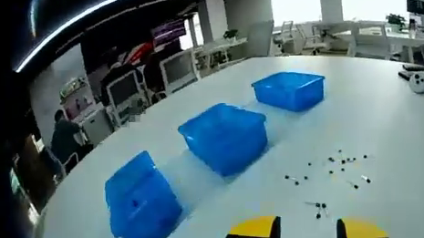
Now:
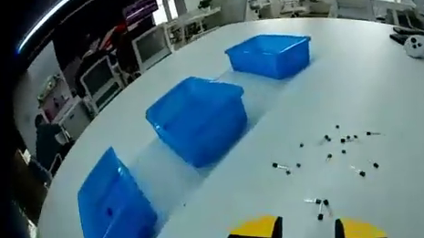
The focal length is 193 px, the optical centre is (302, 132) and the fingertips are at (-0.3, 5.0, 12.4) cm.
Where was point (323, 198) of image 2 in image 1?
[321, 202]
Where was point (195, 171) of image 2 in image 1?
[221, 179]
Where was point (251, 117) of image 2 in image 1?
[271, 140]
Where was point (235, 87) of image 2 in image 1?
[259, 114]
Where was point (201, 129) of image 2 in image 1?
[230, 144]
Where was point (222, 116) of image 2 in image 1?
[247, 137]
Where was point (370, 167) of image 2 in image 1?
[364, 182]
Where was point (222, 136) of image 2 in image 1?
[246, 153]
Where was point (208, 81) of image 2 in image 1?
[236, 108]
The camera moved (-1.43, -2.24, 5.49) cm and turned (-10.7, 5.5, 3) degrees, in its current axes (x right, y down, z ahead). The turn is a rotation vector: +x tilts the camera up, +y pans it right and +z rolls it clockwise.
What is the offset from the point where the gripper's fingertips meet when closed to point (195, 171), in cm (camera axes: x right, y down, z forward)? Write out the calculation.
Same point in image 1: (221, 179)
Lens distortion: significant, but it mostly cancels in the depth
Without the rotation = (221, 179) rotated by (10.7, -5.5, -3) degrees = (203, 148)
Shift in y = 148 - 171 = -23 px
Pixels from centre = 148 - 132 = 16 px
Depth = (focal length * move down - pixels from centre * move ahead) / shift = (193 * (-2.24) - 16 * 5.49) / (-23) = (-432.32 - 87.84) / (-23) = -520.16 / (-23) = 22.6 cm
Right of the camera ≈ -14.4 cm
Down from the camera ≈ 5.3 cm
From the fingertips = (right, down, depth) - fingertips = (-14.4, 5.3, 22.6) - (-0.3, 5.0, 12.4) = (-14.1, 0.3, 10.2) cm
Is that point where the fingertips would close? no
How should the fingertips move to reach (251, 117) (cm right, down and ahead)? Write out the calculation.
Same point in image 1: (271, 140)
Lens distortion: too large to triangulate
Depth by eye ≈ 29.1 cm
Right of the camera ≈ -8.0 cm
Down from the camera ≈ -2.4 cm
From the fingertips = (right, down, depth) - fingertips = (-8.0, -2.4, 29.1) - (-0.3, 5.0, 12.4) = (-7.7, -7.4, 16.7) cm
Is that point where the fingertips would close? no
